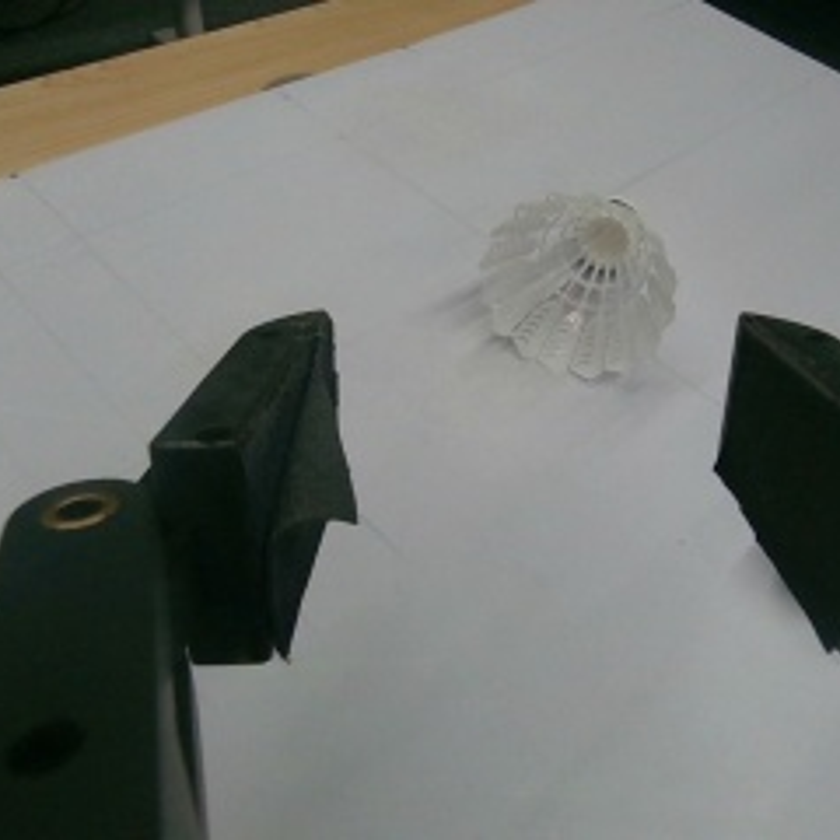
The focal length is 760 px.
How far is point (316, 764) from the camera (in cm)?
17.3
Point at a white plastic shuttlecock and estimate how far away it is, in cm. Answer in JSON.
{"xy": [582, 236], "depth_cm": 25.1}
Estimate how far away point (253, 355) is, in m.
0.094
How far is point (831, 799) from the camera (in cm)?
18.4
